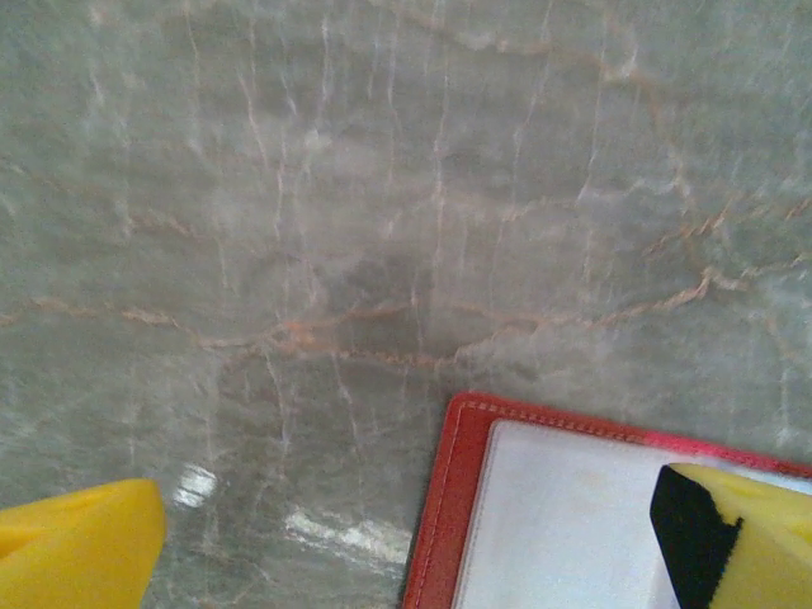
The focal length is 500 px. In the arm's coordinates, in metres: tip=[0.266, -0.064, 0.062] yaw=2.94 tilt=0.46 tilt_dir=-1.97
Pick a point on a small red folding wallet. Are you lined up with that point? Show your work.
Small red folding wallet: pixel (571, 508)
Where the gripper would land: (391, 424)
Offset right in the picture ≈ 0.053 m
Offset up in the picture ≈ -0.027 m
Picture right, in the arm's axes = (cos(yaw), sin(yaw)) = (cos(2.94), sin(2.94)) = (-0.980, 0.200)
Picture up, in the arm's axes = (-sin(yaw), cos(yaw)) = (-0.200, -0.980)
Move = offset right × picture right + offset up × picture up = 0.053 × (-0.980, 0.200) + (-0.027) × (-0.200, -0.980) = (-0.047, 0.037) m
Goal = tip + move = (0.266, -0.064) + (-0.047, 0.037) = (0.219, -0.027) m
Length of the move = √((-0.047)² + 0.037²) = 0.060 m
Lined up (within 0.02 m)? 0.060 ≥ 0.02, so no
